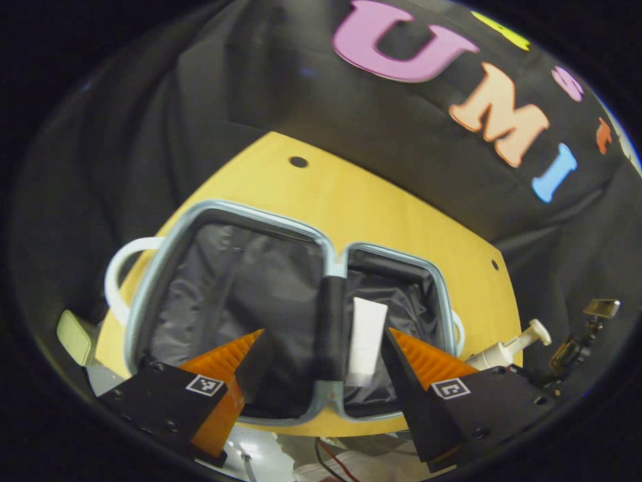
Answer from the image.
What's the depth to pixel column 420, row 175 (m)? 0.605 m
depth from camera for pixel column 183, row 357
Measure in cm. 16.7 cm
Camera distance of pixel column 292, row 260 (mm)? 299 mm
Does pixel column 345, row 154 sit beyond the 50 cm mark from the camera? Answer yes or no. yes
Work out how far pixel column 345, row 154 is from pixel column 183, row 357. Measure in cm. 67.4 cm
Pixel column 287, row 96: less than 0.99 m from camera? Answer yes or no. yes
